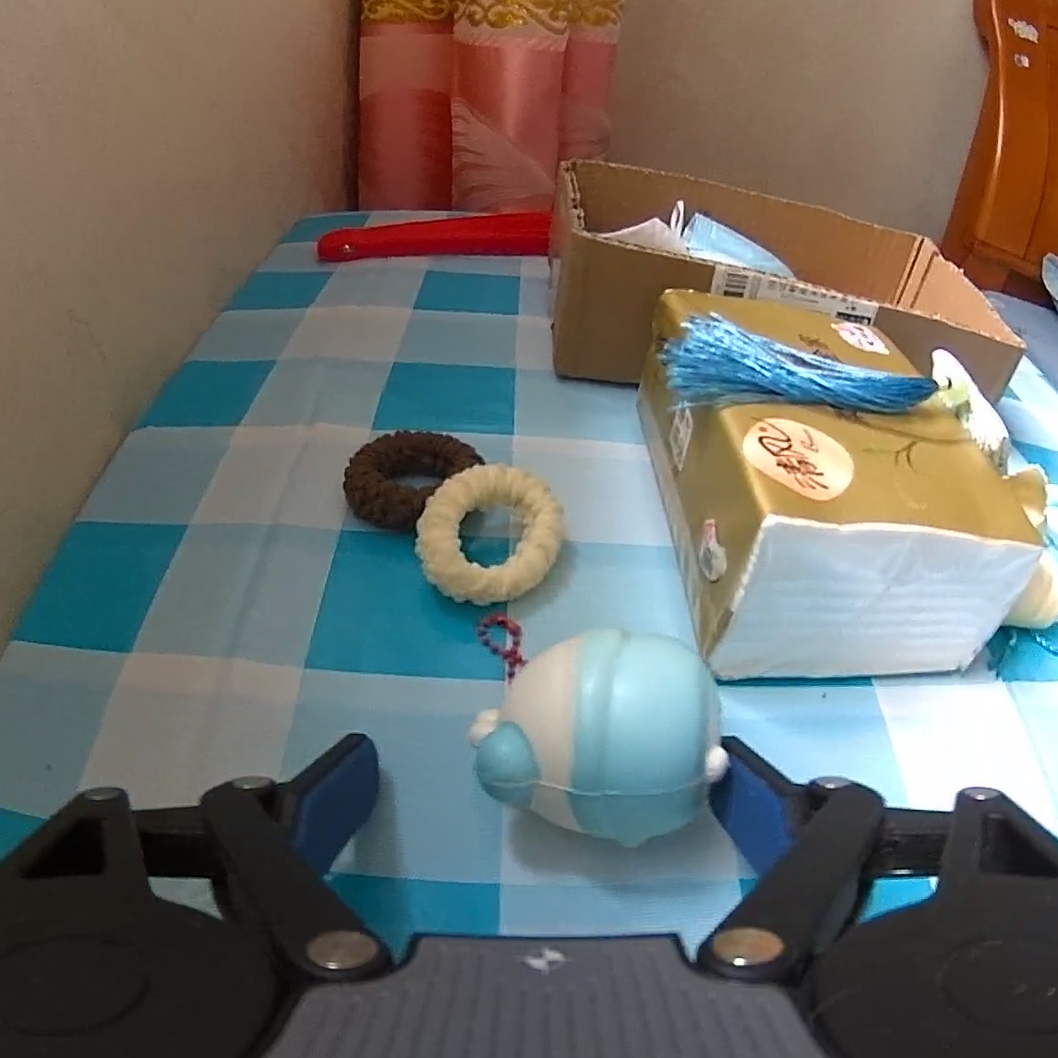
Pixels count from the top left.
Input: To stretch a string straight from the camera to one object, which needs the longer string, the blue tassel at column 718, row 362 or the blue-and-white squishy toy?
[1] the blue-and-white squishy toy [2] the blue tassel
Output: [2] the blue tassel
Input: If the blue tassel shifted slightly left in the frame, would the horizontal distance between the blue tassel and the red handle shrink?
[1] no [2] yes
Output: [2] yes
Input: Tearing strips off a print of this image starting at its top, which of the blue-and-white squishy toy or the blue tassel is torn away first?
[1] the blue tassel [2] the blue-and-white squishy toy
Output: [1] the blue tassel
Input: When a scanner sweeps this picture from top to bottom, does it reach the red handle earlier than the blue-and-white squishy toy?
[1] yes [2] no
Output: [1] yes
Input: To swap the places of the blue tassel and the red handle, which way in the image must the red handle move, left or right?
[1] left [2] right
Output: [2] right
